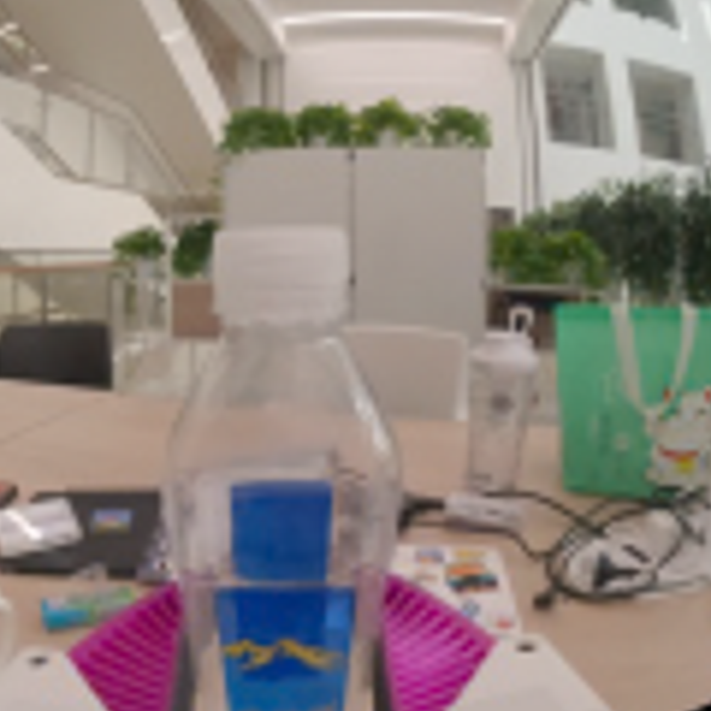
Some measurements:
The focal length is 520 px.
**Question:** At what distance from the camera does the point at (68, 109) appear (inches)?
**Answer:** around 170.8 inches

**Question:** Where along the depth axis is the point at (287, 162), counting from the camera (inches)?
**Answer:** around 114.3 inches

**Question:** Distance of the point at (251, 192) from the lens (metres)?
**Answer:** around 2.953 metres

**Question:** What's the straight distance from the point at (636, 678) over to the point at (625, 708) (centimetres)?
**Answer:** around 3.8 centimetres

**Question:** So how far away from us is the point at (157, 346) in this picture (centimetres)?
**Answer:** around 354.0 centimetres

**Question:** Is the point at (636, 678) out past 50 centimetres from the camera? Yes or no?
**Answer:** no

